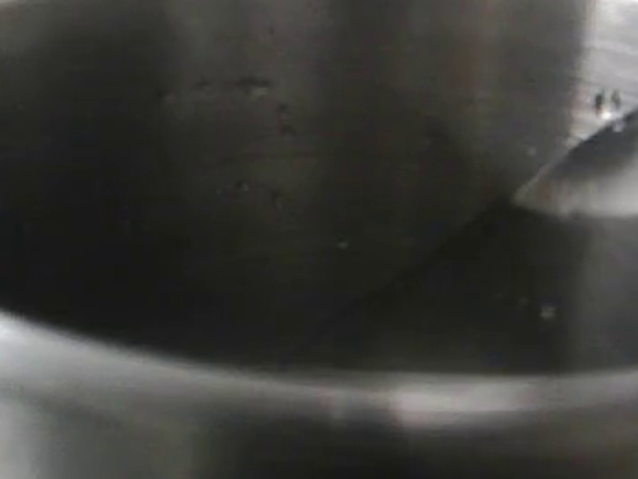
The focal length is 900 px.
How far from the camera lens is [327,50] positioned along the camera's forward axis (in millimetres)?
137

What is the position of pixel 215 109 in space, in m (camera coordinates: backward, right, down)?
(-0.136, -0.016, -0.020)

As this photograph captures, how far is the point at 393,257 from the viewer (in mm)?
150

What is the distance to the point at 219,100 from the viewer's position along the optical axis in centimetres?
13.6

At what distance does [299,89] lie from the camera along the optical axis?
13.9cm

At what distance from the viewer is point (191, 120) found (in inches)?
5.32

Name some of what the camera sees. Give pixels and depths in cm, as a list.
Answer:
- cup (325, 254): 14.9 cm

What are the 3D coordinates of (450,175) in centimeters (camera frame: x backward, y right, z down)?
(-14.4, 2.1, -1.0)

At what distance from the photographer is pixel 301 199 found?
0.477 feet

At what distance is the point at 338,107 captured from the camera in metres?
0.141

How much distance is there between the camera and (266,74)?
0.448 ft
